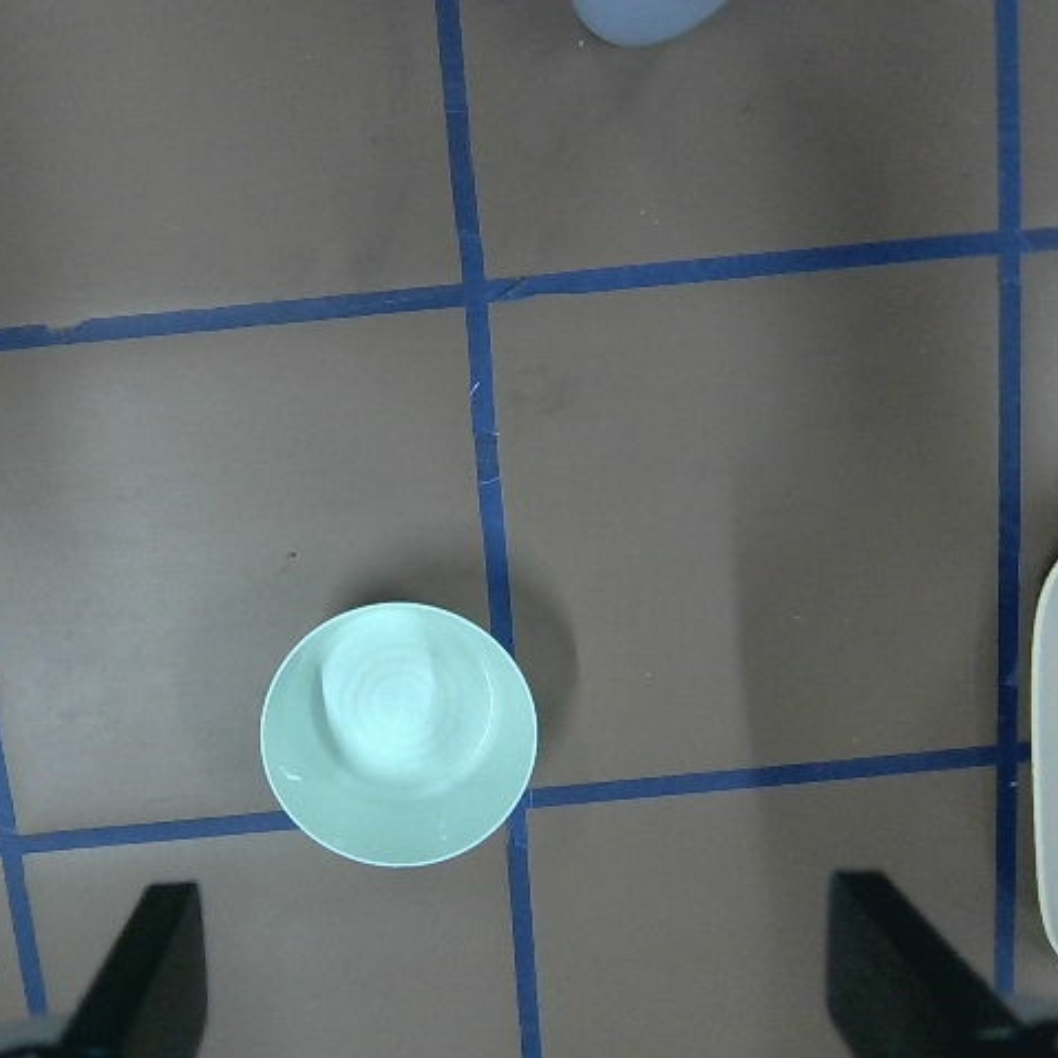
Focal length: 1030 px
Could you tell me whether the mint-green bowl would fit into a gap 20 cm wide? Yep.
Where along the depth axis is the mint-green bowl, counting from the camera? 48 cm.
